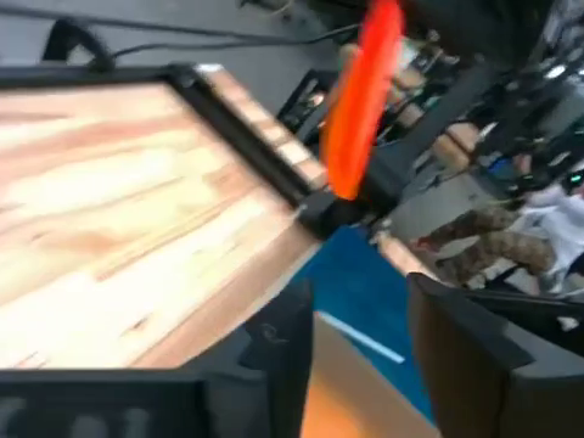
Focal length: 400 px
- Not the pixel distance, the real one: how far is the surface at (x=479, y=77) from the surface at (x=511, y=28)? In m, please. Roughly is fine.
- The surface at (x=479, y=77) and the surface at (x=511, y=28) sit about 0.40 m from each other.
- Find the distance between the surface at (x=511, y=28) and the camera. In m, please. Roughly is fine.
- The camera is separated from the surface at (x=511, y=28) by 0.14 m.
- Estimate the distance from the camera to the surface at (x=265, y=273). In m, please. Roughly is fine.
- Along the camera's viewing axis, the surface at (x=265, y=273) is 0.50 m out.
- How far is it from the surface at (x=265, y=273) over to the surface at (x=506, y=355)? In m, please. Roughly is fine.
- Between the surface at (x=265, y=273) and the surface at (x=506, y=355), the distance is 0.45 m.
- Which is nearest the camera out of the surface at (x=506, y=355) and the surface at (x=479, y=77)?
- Of the surface at (x=506, y=355) and the surface at (x=479, y=77), nearest the camera position is the surface at (x=506, y=355).
- Okay, how far behind the surface at (x=527, y=38) does the surface at (x=203, y=100) sit? In m, please. Roughly is fine.
- With the surface at (x=527, y=38) set to zero depth, the surface at (x=203, y=100) sits at 0.53 m.
- Guess how far the surface at (x=95, y=82) is from the lens. In m, please. Roughly is fine.
- The surface at (x=95, y=82) is at a depth of 0.55 m.
